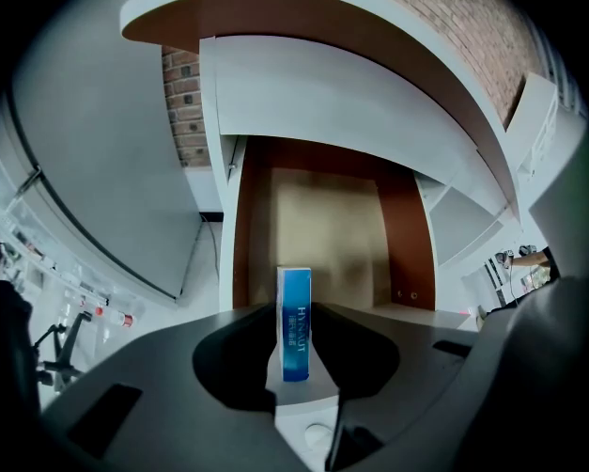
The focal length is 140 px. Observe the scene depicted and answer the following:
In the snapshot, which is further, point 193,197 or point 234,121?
point 193,197

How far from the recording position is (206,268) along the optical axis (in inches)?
27.52

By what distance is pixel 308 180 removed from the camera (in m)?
0.270

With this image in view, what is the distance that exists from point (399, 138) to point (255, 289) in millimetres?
255

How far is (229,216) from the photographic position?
0.136m

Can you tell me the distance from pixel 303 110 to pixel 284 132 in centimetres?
2.4

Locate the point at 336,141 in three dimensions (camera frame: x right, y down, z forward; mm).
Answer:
(35, -79, 104)

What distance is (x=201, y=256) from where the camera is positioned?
73.3 centimetres

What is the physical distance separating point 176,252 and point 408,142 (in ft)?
2.683

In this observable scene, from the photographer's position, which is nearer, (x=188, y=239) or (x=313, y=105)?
(x=313, y=105)

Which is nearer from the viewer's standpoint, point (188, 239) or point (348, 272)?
point (348, 272)

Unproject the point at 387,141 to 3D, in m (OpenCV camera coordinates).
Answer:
(0.079, -0.080, 0.095)

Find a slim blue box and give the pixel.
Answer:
(295, 320)

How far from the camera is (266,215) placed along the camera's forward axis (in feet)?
0.790

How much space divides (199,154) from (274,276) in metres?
0.747

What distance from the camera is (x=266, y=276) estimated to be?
8.67 inches

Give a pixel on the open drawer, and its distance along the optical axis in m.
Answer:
(328, 240), 0.251 m

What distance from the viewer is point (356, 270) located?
0.247 m

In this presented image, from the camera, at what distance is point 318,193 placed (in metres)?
0.267
